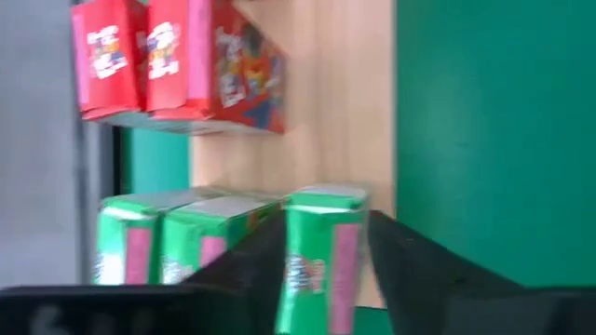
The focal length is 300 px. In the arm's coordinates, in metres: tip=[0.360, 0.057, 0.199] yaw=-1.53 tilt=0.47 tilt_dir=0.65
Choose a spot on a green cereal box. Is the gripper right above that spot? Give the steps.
Green cereal box: at (326, 207)
Where the gripper would land: (341, 213)
Gap right in the image ~ -0.007 m
Gap up in the image ~ 0.002 m
Image right, in the arm's axes = (cos(yaw), sin(yaw)) = (cos(-1.53), sin(-1.53)) = (0.041, -0.999)
Image up, in the arm's axes = (-sin(yaw), cos(yaw)) = (0.999, 0.041)
Move = gap right * image right + gap up * image up = -0.007 * (0.041, -0.999) + 0.002 * (0.999, 0.041) = (0.002, 0.007) m
New position = tip + move = (0.360, 0.057) + (0.002, 0.007) = (0.362, 0.064) m
Distance to move = sqrt(0.002**2 + 0.007**2) = 0.007 m
Lined up (within 0.02 m)? 0.007 < 0.02, so yes
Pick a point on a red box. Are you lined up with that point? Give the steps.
Red box: at (216, 73)
Where the gripper would land: (341, 213)
Gap right in the image ~ -0.069 m
Gap up in the image ~ 0.074 m
Image right, in the arm's axes = (cos(yaw), sin(yaw)) = (cos(-1.53), sin(-1.53)) = (0.041, -0.999)
Image up, in the arm's axes = (-sin(yaw), cos(yaw)) = (0.999, 0.041)
Move = gap right * image right + gap up * image up = -0.069 * (0.041, -0.999) + 0.074 * (0.999, 0.041) = (0.071, 0.072) m
New position = tip + move = (0.360, 0.057) + (0.071, 0.072) = (0.431, 0.129) m
Distance to move = sqrt(0.071**2 + 0.072**2) = 0.101 m
Lined up (within 0.02 m)? 0.101 >= 0.02, so no
